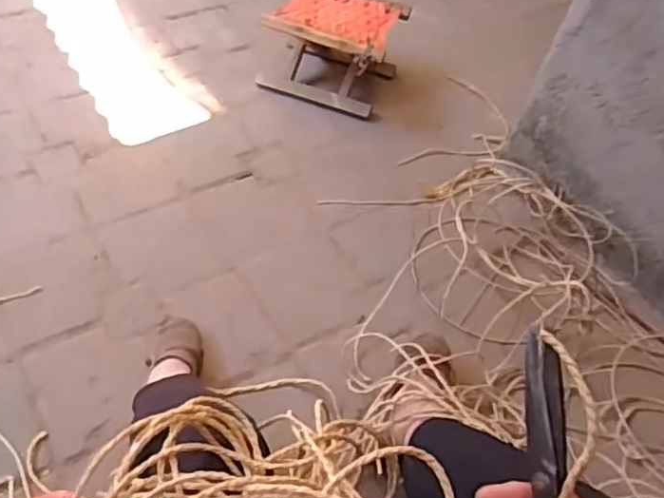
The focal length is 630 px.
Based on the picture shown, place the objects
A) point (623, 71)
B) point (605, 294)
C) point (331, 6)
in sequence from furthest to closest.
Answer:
point (331, 6) → point (605, 294) → point (623, 71)

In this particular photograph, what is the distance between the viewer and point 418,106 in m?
1.587

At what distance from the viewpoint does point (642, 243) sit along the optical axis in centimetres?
127.8

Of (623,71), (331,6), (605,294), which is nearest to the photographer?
(623,71)

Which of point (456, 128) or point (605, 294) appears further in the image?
point (456, 128)

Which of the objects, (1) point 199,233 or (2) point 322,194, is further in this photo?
(2) point 322,194

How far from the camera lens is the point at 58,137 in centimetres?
133.4

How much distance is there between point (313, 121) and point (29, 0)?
37.23 inches

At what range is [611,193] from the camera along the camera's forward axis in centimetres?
128.4

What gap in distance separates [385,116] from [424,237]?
1.224 feet

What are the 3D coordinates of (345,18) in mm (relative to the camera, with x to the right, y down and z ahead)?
(21, -531, 1466)

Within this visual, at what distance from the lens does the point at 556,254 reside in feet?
4.518

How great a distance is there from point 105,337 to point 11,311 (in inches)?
6.87

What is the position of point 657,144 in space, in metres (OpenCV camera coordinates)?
(0.538, -0.178, 1.174)

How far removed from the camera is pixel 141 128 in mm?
1378

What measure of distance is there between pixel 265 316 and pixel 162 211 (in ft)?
1.077

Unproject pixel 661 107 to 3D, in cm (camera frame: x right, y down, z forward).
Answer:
(52.8, -23.4, 113.8)

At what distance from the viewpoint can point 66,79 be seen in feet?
4.856

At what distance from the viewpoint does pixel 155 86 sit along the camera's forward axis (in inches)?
58.68

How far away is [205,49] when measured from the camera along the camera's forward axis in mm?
1635

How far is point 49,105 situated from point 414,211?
0.874m

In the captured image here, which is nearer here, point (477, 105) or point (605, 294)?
point (605, 294)

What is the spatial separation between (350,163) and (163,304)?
532 mm
